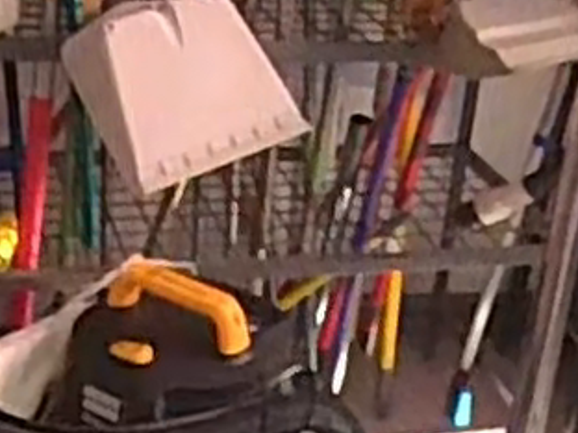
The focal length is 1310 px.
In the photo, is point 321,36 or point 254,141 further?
point 321,36

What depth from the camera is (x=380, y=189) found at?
210.7 centimetres

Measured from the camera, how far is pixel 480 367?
236.7 centimetres

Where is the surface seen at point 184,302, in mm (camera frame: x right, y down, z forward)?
(-124, 102, 1563)

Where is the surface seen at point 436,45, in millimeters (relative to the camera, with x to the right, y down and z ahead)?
(208, -242, 1844)

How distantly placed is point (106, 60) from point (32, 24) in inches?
7.55

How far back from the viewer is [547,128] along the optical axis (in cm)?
212.4

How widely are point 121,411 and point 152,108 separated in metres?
0.375

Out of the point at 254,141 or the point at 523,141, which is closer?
the point at 254,141

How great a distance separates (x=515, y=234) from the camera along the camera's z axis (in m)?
2.166

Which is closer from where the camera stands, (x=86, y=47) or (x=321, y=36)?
(x=86, y=47)

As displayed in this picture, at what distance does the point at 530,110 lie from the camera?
2.131m

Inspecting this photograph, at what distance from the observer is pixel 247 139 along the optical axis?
1669mm

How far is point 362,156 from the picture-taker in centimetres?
207.8

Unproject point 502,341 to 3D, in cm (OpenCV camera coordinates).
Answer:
(37.8, 22.1, 230.5)

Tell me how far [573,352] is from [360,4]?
0.694 meters

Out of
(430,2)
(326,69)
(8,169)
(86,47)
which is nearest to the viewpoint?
(86,47)

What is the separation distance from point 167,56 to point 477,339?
0.976 m

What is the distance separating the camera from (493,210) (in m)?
2.111

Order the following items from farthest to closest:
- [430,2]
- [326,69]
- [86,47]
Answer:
[326,69]
[430,2]
[86,47]

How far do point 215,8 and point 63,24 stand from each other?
201 millimetres

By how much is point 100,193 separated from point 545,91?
728 mm

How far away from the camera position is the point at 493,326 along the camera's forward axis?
2312 millimetres
